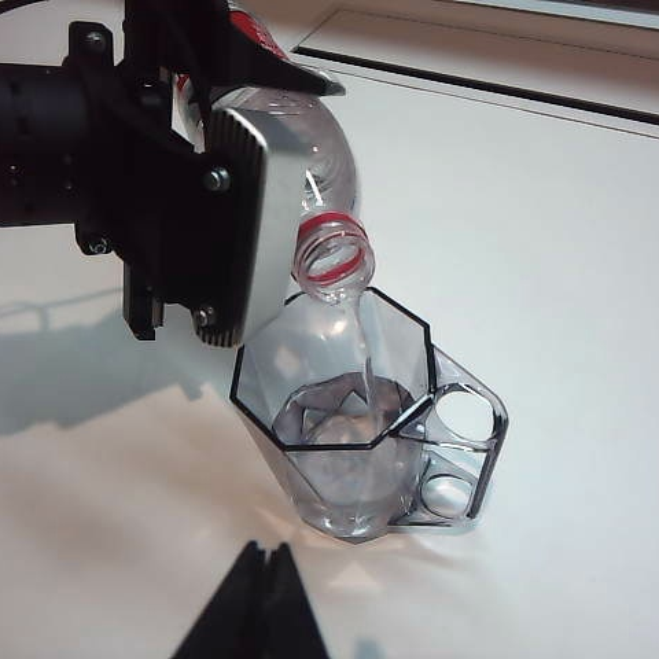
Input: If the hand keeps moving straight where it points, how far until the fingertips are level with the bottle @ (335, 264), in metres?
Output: 0.139
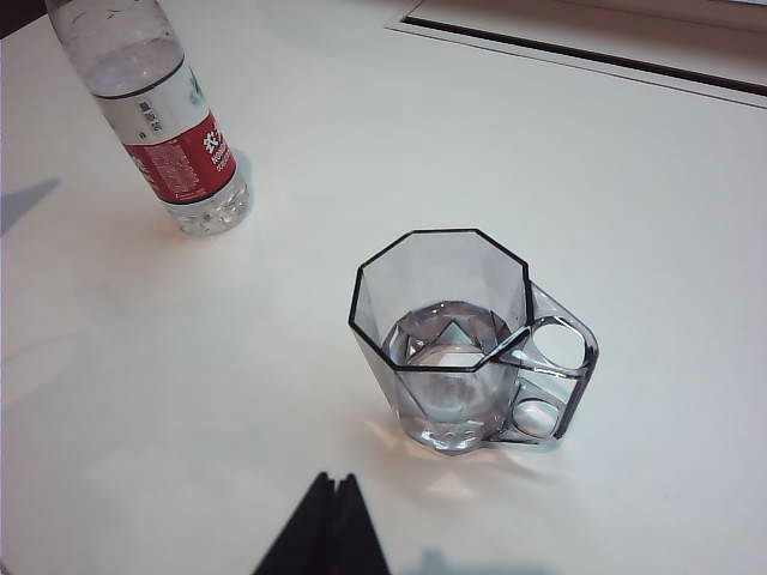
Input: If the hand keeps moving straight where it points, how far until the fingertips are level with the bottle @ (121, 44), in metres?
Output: 0.271
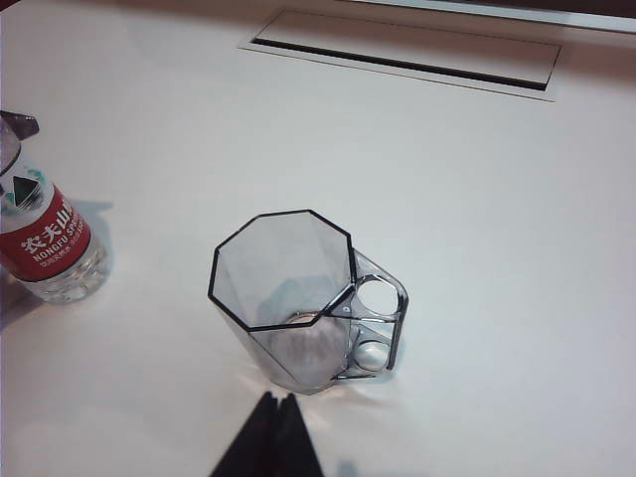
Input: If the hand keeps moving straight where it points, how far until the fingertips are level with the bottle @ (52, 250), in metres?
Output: 0.202
